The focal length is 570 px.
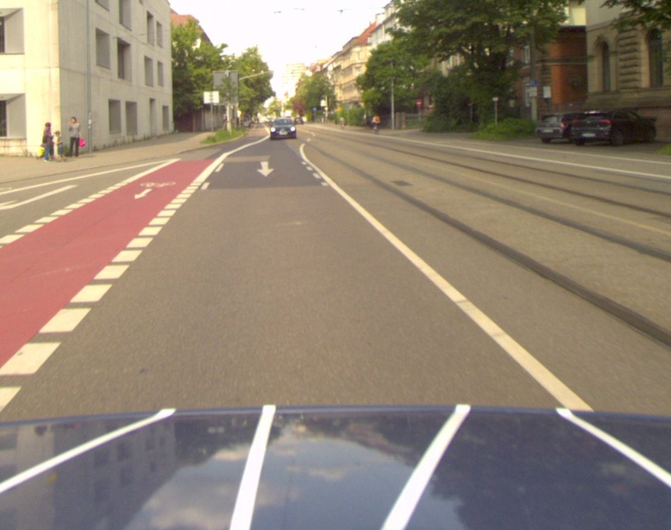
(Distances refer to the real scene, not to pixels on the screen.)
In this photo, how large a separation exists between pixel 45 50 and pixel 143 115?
16.1 meters

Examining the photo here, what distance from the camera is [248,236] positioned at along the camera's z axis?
26.6ft

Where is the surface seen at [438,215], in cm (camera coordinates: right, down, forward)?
(159, -81, 945)

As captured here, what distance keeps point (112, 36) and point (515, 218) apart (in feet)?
90.6

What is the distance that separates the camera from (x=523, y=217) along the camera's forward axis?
934 centimetres

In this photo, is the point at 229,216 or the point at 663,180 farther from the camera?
the point at 663,180

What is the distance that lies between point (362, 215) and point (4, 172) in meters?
14.3

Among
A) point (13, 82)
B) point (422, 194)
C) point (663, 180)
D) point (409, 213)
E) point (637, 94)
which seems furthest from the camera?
point (637, 94)

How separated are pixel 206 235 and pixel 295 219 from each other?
1624 millimetres

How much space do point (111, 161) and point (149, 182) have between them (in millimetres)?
9634

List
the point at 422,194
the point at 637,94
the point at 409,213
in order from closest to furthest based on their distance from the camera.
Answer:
the point at 409,213, the point at 422,194, the point at 637,94

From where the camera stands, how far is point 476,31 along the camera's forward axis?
33303mm

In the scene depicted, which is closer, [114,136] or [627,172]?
[627,172]

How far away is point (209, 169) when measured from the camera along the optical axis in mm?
18116

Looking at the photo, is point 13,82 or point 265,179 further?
point 13,82

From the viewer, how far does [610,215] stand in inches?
372

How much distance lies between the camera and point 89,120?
25849 millimetres

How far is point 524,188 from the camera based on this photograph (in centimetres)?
1258

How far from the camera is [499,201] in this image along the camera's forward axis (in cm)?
1077

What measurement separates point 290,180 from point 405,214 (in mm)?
5573

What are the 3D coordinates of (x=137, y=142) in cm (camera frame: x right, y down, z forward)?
(-1271, -754, 3479)

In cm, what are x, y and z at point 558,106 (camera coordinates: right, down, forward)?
(1526, -1096, 4013)

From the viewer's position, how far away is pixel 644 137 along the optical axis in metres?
25.4
